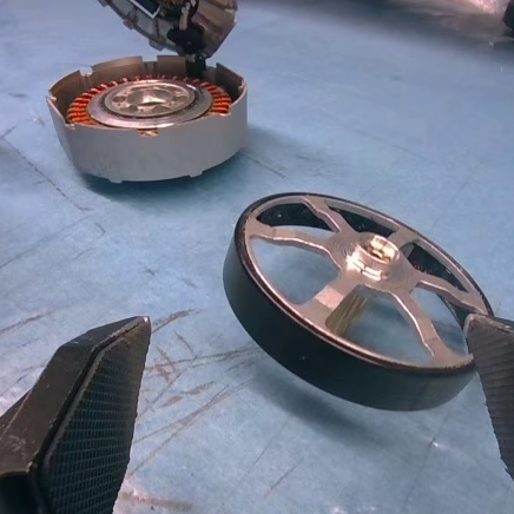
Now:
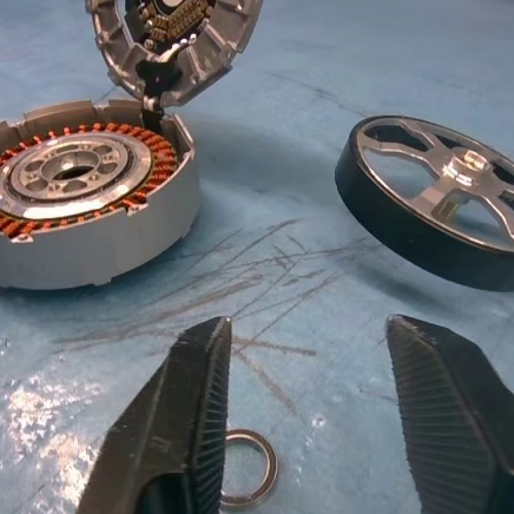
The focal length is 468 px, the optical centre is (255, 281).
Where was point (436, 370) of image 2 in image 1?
on the gripper
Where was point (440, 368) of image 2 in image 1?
on the gripper
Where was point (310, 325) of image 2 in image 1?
[189, 465]
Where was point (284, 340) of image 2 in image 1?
[154, 488]
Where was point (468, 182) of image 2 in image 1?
[376, 275]
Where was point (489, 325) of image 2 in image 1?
[406, 454]
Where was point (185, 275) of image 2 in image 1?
hidden
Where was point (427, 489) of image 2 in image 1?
on the gripper
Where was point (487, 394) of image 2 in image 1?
on the gripper
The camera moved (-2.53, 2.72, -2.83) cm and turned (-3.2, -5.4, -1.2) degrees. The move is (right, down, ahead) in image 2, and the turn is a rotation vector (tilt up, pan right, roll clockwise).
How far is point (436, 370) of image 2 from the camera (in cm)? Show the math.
In image 1: it moves with the camera, so can't triangulate
Depth by eye ≈ 7.5 cm
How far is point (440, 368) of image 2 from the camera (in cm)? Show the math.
In image 1: it moves with the camera, so can't triangulate
Depth by eye ≈ 7.4 cm
